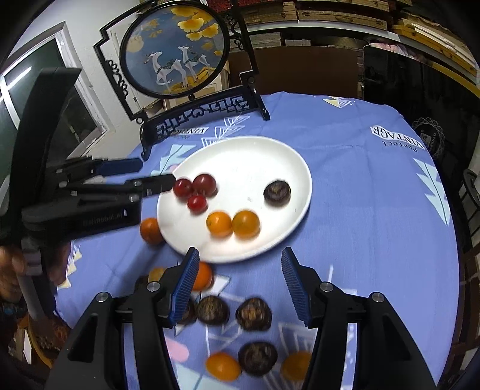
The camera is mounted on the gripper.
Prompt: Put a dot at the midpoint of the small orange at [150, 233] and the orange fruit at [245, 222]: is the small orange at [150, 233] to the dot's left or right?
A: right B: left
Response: B: left

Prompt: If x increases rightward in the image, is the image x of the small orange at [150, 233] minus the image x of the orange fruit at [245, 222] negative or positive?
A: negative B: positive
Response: A: negative

